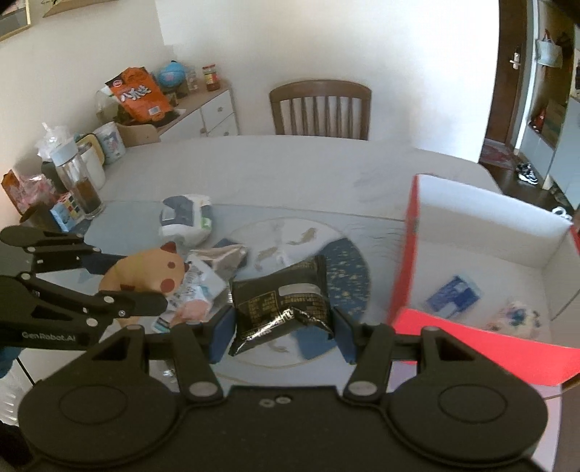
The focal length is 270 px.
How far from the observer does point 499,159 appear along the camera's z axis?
6.240 feet

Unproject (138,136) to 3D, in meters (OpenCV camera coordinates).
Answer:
(-0.510, -0.391, 0.785)

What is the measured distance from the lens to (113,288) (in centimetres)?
16.7

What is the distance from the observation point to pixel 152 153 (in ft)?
2.383

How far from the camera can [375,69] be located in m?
0.944

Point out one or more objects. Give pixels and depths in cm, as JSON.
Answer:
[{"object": "white sachet", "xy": [198, 291], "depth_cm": 32.2}, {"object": "black snack packet", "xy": [281, 301], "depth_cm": 13.7}, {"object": "round printed mat", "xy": [290, 232], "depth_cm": 41.6}, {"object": "blue packet", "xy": [455, 296], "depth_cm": 28.3}, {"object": "crumpled silver wrapper", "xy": [221, 256], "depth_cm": 34.7}, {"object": "orange snack bag", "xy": [140, 96], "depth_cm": 71.0}]

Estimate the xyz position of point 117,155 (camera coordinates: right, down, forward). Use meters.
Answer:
(-0.564, -0.313, 0.751)

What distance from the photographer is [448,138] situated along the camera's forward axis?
1.059 meters

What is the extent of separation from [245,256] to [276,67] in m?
1.081

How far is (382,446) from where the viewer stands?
0.038 m

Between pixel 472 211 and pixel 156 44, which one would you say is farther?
pixel 156 44

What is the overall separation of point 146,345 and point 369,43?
4.145ft

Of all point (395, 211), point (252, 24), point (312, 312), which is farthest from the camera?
point (252, 24)

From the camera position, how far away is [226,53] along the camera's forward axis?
1.040 metres

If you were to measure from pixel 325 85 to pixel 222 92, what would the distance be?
1.587ft

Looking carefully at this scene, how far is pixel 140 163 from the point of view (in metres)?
0.693

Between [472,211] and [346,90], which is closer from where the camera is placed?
[472,211]

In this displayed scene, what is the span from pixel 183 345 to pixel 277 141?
0.641 meters
